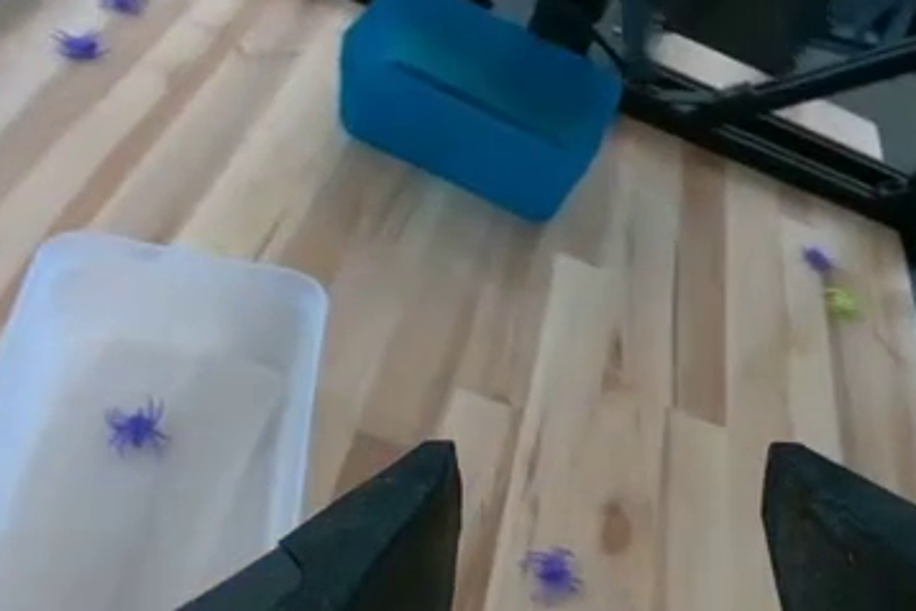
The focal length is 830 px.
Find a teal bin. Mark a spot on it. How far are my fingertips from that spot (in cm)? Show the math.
Where the fingertips would meet: at (621, 486), depth ~ 11.0 cm
Teal bin: at (428, 95), depth ~ 53.9 cm
Ahead = object depth - fingertip depth = 53.9 - 11.0 = 42.9 cm
Right of the fingertips ~ -8.6 cm
Down from the fingertips ~ -17.9 cm
Total distance = sqrt(ahead**2 + right**2 + down**2) = sqrt(42.9**2 + (-8.6)**2 + (-17.9)**2) = 47.3 cm
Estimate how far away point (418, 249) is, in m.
0.540
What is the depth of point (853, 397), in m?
0.604
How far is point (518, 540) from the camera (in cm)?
43.4
